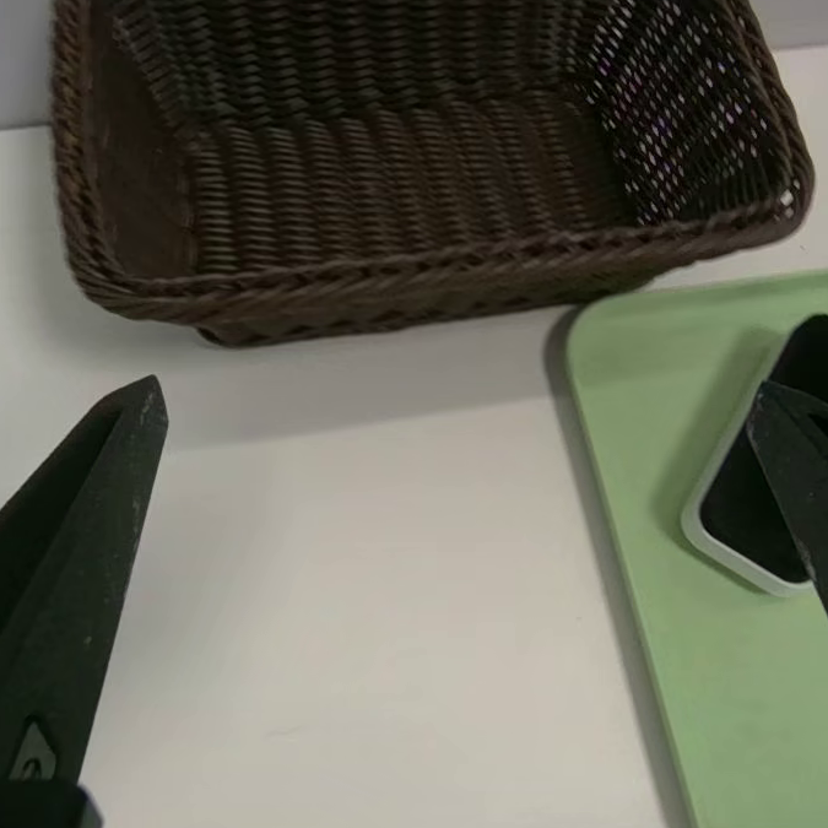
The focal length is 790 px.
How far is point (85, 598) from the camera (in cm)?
8.8
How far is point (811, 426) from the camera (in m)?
0.11
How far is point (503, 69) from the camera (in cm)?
44.0
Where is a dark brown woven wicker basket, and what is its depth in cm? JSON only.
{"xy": [367, 155], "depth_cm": 42.9}
